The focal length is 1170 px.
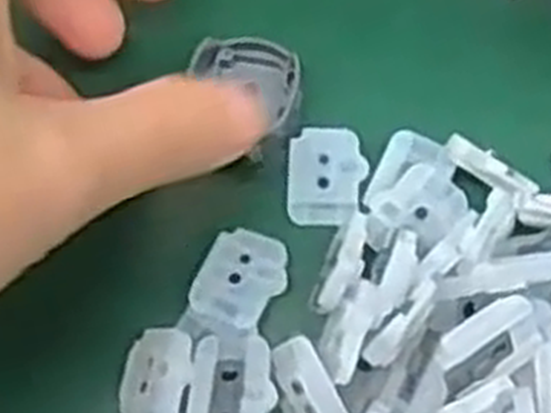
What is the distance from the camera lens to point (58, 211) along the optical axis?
0.633 feet

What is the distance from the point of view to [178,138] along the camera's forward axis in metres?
0.217

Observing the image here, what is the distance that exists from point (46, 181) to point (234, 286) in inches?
2.69

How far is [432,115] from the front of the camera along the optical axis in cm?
27.1

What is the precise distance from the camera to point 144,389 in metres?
0.242

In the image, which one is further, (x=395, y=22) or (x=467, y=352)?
(x=395, y=22)

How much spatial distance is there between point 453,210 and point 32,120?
3.79 inches

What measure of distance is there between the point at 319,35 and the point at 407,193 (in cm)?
5.1

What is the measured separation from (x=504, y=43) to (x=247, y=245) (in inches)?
3.07

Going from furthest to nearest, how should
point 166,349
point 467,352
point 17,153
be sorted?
1. point 166,349
2. point 467,352
3. point 17,153

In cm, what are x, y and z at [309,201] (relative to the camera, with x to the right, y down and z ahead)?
(0.8, -0.1, 25.7)

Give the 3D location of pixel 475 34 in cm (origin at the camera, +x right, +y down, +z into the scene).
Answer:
(4.7, -4.1, 27.2)

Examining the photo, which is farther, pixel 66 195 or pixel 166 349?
pixel 166 349

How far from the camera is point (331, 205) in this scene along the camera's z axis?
0.257 metres

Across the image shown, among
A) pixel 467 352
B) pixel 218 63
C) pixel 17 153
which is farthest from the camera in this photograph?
pixel 218 63

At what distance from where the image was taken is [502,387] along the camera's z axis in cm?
22.1

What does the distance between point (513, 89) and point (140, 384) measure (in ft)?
0.354

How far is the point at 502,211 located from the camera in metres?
0.239

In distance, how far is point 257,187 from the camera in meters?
0.262

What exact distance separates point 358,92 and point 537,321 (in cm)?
7.4

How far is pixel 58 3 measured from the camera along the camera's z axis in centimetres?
25.4

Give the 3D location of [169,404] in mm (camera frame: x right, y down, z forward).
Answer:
(-21, 40, 239)

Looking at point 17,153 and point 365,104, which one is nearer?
point 17,153
